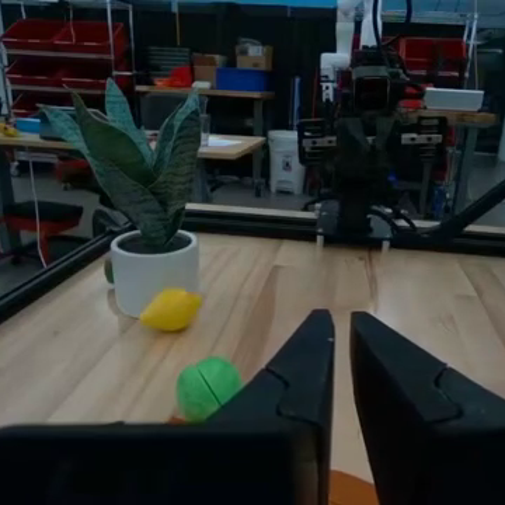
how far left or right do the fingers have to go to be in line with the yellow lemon With respect to the gripper tips, the lateral displacement of the yellow lemon is 13.8 cm to the left.
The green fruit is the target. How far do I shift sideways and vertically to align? The gripper is lined up with the green fruit once it moves 7.6 cm to the left and 14.3 cm down.
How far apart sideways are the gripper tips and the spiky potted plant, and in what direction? The horizontal offset in the image from the tool tip to the spiky potted plant is 16.2 cm to the left.
